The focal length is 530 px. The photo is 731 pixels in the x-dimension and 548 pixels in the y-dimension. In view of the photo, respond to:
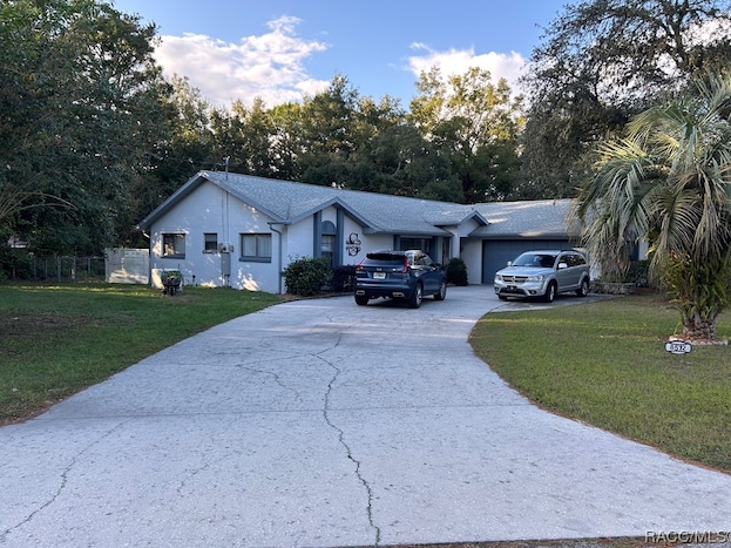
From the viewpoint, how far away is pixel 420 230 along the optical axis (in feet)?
81.0

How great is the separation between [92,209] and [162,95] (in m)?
24.4

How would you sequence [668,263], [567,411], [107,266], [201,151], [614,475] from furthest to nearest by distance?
[201,151] → [107,266] → [668,263] → [567,411] → [614,475]

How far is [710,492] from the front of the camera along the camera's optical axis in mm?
4221

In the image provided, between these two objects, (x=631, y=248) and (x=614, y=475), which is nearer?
(x=614, y=475)

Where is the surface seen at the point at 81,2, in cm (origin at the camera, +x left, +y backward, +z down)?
(548, -1030, -523)

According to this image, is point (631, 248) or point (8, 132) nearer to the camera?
point (8, 132)

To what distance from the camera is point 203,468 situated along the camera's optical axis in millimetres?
4581

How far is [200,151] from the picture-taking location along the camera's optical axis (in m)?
39.2

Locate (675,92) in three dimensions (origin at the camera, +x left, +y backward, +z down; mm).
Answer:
(-10498, -18079, -6163)

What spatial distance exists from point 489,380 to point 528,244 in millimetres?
19745

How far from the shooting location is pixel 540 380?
25.0 feet

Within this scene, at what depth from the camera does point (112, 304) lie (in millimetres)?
16296

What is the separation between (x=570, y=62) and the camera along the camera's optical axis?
20.4m

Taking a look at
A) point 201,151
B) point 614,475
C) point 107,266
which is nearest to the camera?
point 614,475

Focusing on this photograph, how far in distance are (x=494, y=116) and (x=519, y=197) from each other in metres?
8.67

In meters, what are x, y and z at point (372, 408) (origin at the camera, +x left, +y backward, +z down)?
(-0.08, -6.36, 1.60)

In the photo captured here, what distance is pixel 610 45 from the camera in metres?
19.4

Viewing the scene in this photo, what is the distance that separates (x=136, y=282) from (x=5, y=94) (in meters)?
18.8

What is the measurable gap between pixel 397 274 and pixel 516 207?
17379 mm

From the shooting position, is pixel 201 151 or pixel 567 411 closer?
pixel 567 411

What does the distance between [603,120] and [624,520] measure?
65.5 ft

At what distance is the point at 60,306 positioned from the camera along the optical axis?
15414 millimetres
